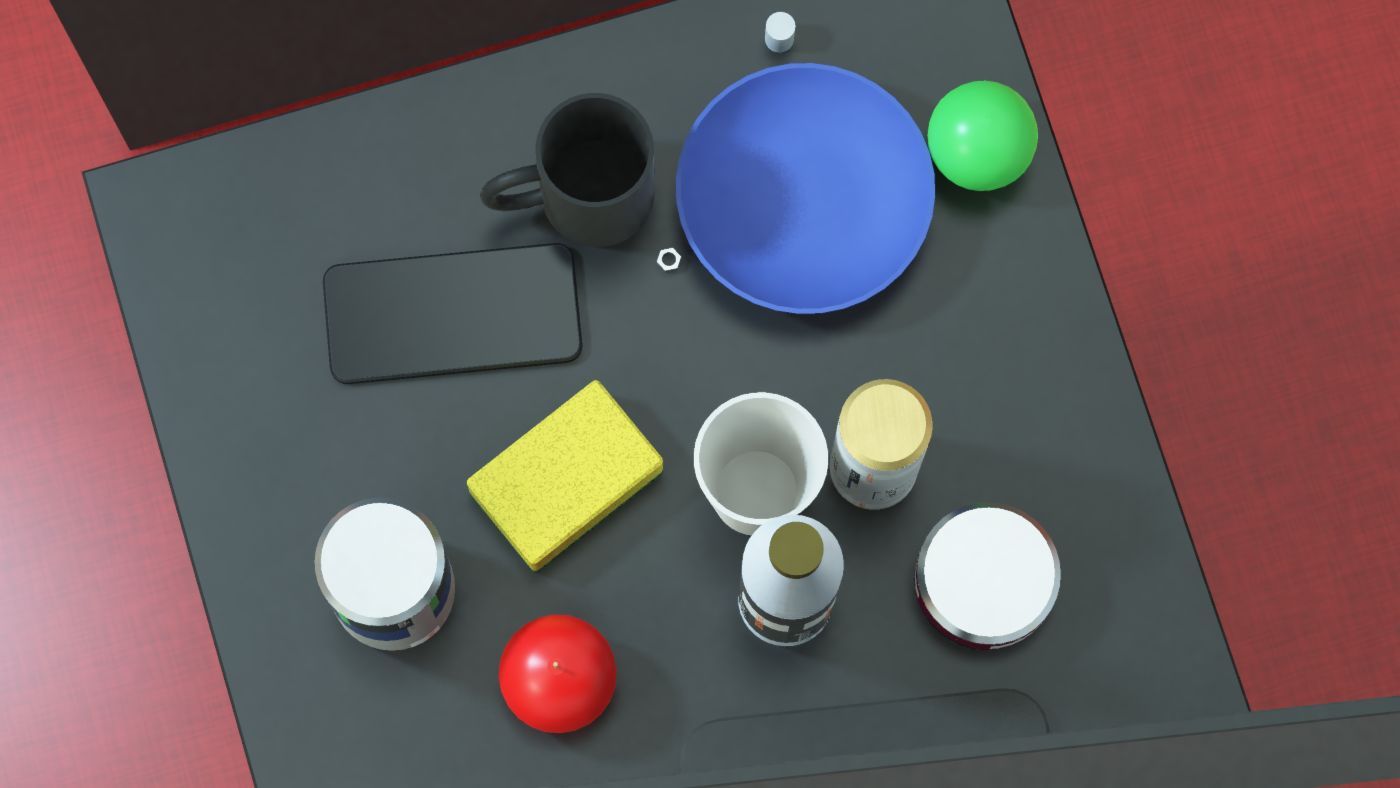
i need the depth for the bottle seen at (789, 579)
In metres, please. Leave out the unit.
1.97
Depth estimate for the sponge seen at (565, 476), please. In metres, please. Leave out the unit.
2.11
What's the distance from my viewpoint to the surface at (884, 175), in metres? Leave out the unit.
2.17
How far is the surface at (695, 314) from me, looking through this camera, in metres? Leave out the unit.
2.16
3 metres: is the surface at (521, 653) farther than that from the camera? Answer yes or no.
No
What's the distance to the surface at (423, 289) from the camera position, in metres? Leave out the unit.
2.16
